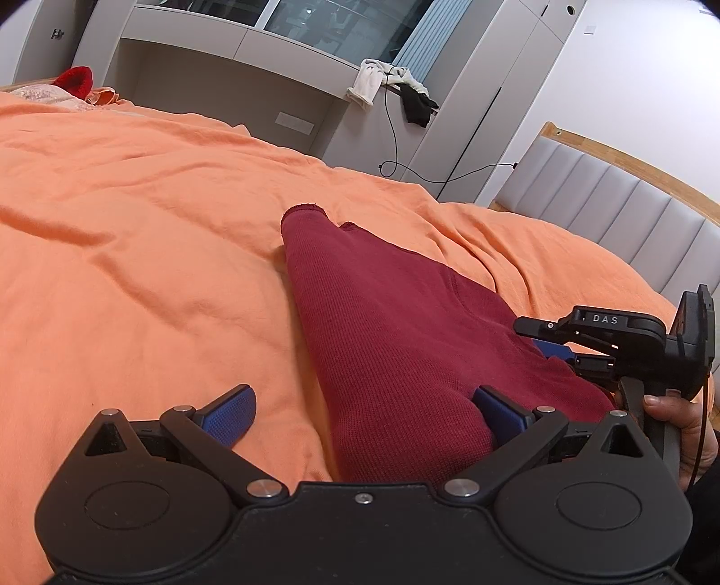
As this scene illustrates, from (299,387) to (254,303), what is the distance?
0.213ft

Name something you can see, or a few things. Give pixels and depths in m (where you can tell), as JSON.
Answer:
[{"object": "maroon knit garment", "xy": [396, 341]}, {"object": "orange bedspread", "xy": [135, 252], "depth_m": 0.180}]

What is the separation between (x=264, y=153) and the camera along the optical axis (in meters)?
0.507

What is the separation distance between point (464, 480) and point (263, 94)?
2.341 metres

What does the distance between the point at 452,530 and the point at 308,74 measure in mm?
1860

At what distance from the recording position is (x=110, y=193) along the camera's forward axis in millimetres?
210

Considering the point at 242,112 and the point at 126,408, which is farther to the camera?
the point at 242,112

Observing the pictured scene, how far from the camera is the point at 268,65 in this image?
1307 millimetres

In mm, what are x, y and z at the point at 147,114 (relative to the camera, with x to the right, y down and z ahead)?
(-710, -635, 773)

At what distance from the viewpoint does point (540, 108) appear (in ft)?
5.434

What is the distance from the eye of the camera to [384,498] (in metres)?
0.058

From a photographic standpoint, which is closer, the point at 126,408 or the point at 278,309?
the point at 126,408

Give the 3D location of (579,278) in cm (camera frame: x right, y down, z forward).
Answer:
(40.0, -6.4, 54.5)

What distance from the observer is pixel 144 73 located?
1388mm

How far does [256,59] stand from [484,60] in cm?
129.8

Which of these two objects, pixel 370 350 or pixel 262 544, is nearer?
pixel 262 544

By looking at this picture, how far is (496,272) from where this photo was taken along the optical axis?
0.474m

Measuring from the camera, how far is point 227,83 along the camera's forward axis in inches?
64.93
